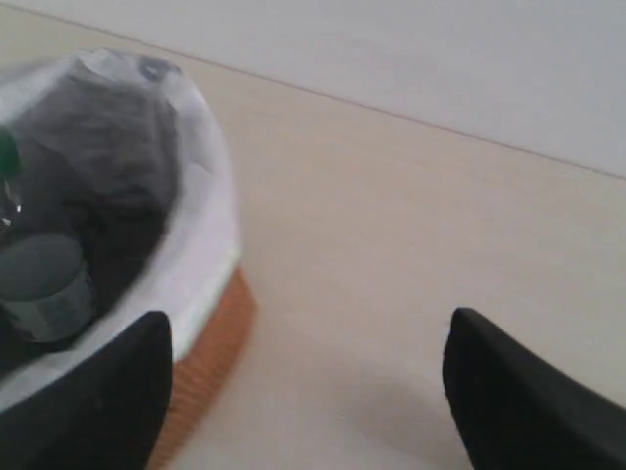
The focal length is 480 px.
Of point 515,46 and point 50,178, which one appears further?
point 515,46

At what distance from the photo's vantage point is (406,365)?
43.6 centimetres

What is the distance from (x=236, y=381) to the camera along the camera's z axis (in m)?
0.44

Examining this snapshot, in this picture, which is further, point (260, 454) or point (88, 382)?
point (260, 454)

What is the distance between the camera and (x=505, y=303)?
459 mm

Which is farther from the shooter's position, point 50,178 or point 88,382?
point 50,178

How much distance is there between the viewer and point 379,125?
0.57 metres

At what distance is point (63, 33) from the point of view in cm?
69.8

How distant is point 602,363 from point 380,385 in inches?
7.71

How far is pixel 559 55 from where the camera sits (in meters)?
0.43

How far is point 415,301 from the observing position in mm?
465

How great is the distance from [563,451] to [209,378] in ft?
1.20

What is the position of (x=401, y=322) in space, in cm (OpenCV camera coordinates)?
(8.5, 10.1, 45.5)

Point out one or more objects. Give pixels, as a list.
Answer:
- green cap (7, 155)

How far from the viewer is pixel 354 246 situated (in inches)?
19.59

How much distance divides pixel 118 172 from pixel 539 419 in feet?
1.17

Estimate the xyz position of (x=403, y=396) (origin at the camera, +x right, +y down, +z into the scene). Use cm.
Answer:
(8.0, 15.8, 42.4)

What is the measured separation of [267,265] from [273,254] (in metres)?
0.01
